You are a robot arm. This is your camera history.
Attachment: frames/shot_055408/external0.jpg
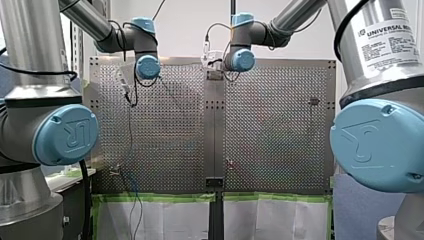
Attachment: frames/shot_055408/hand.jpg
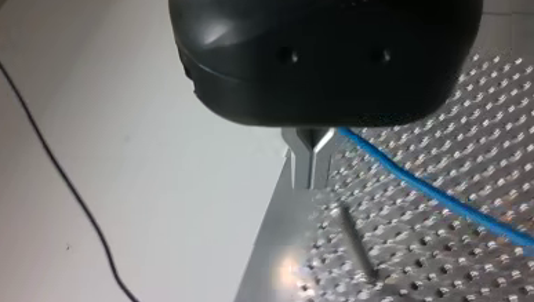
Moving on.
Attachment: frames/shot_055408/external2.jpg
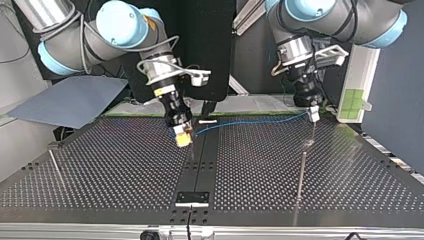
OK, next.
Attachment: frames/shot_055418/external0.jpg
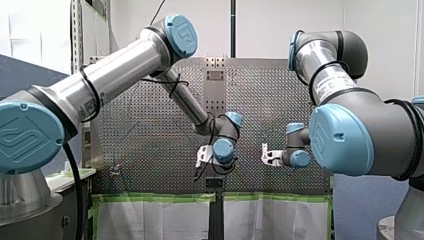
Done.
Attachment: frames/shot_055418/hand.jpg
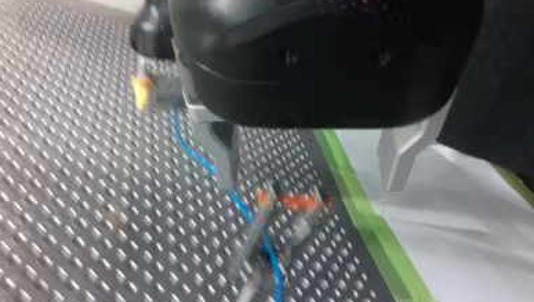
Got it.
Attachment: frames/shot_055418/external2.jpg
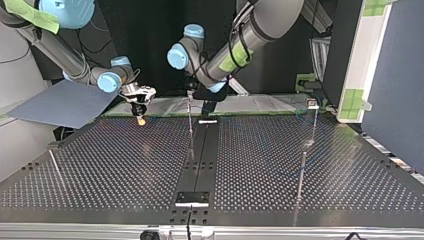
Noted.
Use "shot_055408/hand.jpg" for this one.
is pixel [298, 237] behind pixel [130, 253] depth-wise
no
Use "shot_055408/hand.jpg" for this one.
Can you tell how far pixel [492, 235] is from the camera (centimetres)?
35.1 centimetres
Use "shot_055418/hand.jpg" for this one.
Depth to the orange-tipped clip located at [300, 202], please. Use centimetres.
19.6 centimetres
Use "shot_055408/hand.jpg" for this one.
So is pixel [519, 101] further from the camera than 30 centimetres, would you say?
yes
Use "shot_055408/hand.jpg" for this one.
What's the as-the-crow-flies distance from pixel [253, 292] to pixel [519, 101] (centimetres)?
31.4 centimetres
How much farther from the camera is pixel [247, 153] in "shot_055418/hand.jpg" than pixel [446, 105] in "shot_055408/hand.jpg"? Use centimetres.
9.4 centimetres
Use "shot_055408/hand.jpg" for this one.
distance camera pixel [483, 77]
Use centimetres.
42.5 centimetres
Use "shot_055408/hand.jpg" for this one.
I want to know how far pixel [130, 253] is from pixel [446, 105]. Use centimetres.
36.9 centimetres
